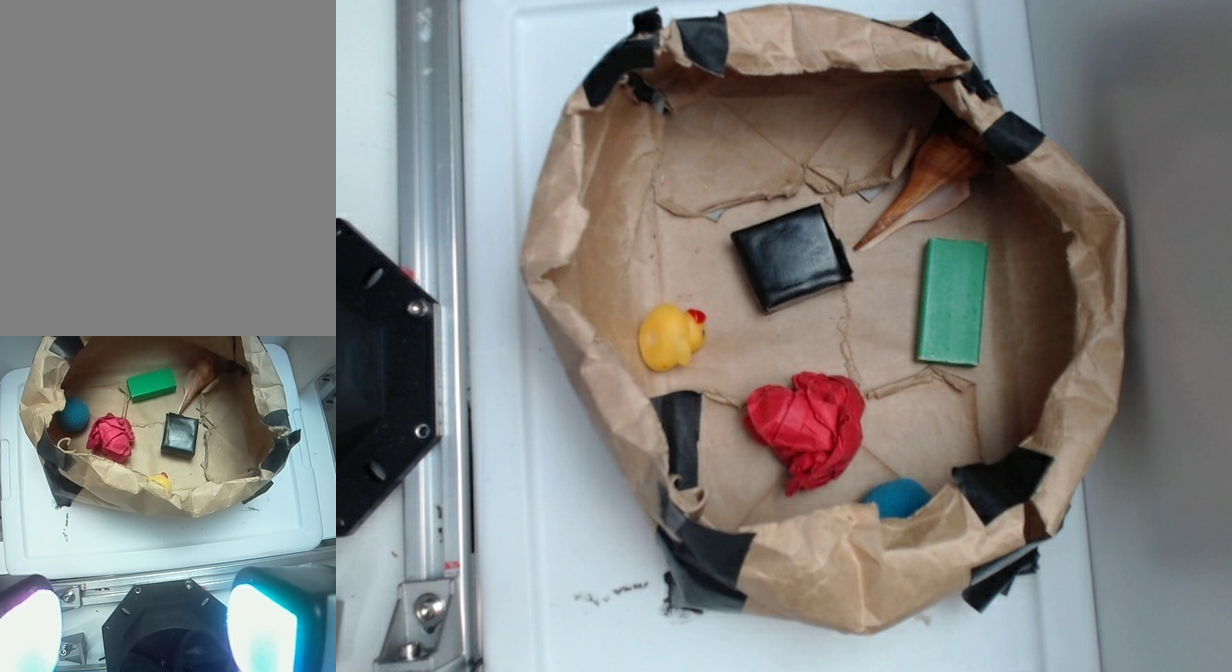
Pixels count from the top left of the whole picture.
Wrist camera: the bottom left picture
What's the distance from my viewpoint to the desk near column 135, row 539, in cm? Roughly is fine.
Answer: 29 cm.
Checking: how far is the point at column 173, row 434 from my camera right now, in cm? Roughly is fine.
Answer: 29 cm.
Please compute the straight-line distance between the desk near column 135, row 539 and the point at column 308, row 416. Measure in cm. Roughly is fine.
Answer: 30 cm.
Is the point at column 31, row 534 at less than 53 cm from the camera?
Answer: Yes.
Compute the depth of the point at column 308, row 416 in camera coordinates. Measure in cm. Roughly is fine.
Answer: 34 cm.
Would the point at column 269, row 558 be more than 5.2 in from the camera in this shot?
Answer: Yes.
